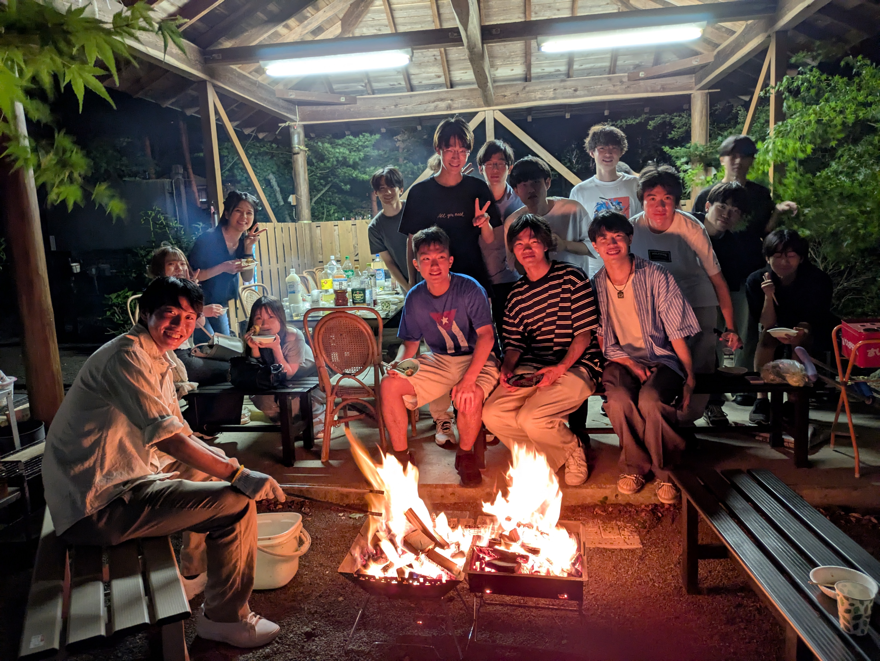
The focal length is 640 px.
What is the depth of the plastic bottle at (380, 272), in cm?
535.0
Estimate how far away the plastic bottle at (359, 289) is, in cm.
450.0
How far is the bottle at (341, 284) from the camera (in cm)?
460.0
